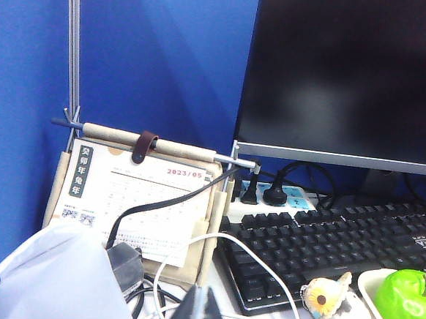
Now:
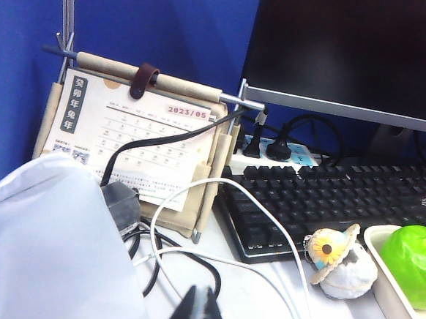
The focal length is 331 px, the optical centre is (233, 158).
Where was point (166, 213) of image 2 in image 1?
[168, 269]
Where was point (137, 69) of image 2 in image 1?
[138, 136]
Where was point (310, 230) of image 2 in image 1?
[306, 279]
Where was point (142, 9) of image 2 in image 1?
[142, 73]
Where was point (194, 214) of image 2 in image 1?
[194, 269]
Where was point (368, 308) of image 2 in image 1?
out of view
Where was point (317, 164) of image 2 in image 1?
[313, 206]
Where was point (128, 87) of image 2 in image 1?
[130, 153]
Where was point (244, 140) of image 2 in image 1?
[241, 188]
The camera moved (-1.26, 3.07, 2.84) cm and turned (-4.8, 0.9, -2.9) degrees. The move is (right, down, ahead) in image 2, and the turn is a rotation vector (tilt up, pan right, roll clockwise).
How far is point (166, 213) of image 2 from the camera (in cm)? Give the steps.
Match in image 1: (168, 269)
Lens distortion: small
Corrected for the turn = (168, 269) rotated by (4.8, -0.9, 2.9) degrees = (159, 236)
Shift in y = 236 − 213 = 23 px
Pixels from centre = 236 − 158 = 78 px
Depth = (focal length × move down − pixels from centre × move ahead) / shift = (331 × 3.07 − 78 × 2.84) / 23 = (1016.17 − 221.52) / 23 = 794.65 / 23 = 34.5 cm
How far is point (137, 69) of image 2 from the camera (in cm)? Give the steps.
Match in image 1: (138, 136)
Lens distortion: small
Corrected for the turn = (138, 136) rotated by (4.8, -0.9, 2.9) degrees = (133, 103)
Shift in y = 103 − 69 = 34 px
Pixels from centre = 103 − 158 = -55 px
Depth = (focal length × move down − pixels from centre × move ahead) / shift = (331 × 3.07 − (-55) × 2.84) / 34 = (1016.17 − (-156.2)) / 34 = 1172.37 / 34 = 34.5 cm
